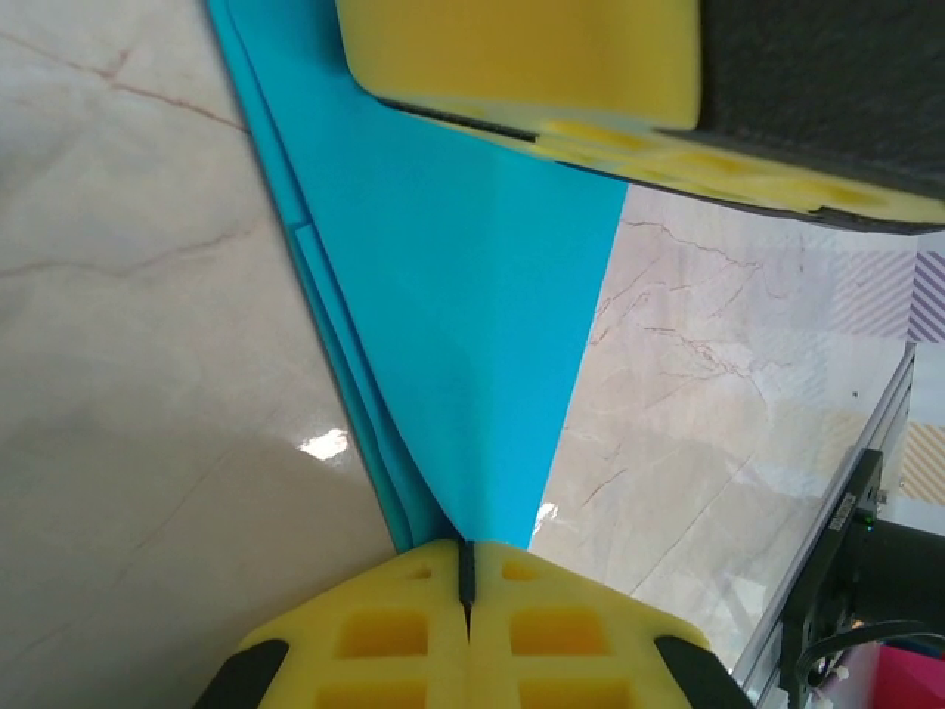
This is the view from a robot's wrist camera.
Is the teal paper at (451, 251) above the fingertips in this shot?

Yes.

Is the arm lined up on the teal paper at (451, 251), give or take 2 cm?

no

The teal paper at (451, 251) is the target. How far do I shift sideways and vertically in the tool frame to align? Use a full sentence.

To line the gripper up with the teal paper at (451, 251) in its own frame, it should move 0.003 m left and 0.049 m up.

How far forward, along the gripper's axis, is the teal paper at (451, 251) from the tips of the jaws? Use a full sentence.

Along where the gripper points, the separation between its tips and the teal paper at (451, 251) is 0.014 m.

